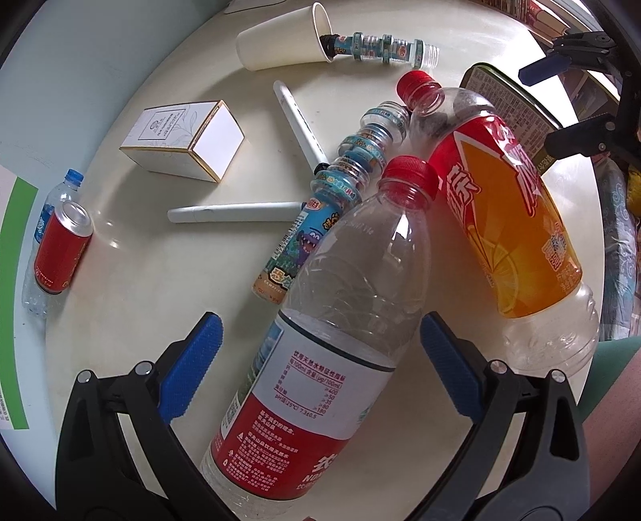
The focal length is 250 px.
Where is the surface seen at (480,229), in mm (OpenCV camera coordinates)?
(73, -11, 97)

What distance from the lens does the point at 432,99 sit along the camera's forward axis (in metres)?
0.113

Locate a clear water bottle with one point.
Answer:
(320, 341)

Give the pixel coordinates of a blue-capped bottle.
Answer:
(43, 224)

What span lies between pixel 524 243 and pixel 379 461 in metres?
0.148

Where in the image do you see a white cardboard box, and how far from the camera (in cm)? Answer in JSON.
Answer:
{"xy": [184, 138], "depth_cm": 13.6}

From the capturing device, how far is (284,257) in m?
0.122

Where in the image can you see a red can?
(62, 249)

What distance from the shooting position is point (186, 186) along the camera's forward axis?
18.6 centimetres

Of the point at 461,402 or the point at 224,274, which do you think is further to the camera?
the point at 224,274

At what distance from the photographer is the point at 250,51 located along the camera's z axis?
0.175 metres

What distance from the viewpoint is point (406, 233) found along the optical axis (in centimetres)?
10.0

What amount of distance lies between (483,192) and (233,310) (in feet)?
0.515

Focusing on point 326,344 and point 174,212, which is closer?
point 326,344

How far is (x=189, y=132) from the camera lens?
0.137 meters

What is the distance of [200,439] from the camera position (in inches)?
5.13

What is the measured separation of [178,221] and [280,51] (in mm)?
180

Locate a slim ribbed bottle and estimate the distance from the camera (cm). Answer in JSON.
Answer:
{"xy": [320, 209], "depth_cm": 12.5}

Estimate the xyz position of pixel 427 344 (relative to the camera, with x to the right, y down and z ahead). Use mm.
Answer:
(49, 42, 102)

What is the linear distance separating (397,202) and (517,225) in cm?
5.7

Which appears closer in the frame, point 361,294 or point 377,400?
point 361,294

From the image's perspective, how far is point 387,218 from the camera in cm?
10.2
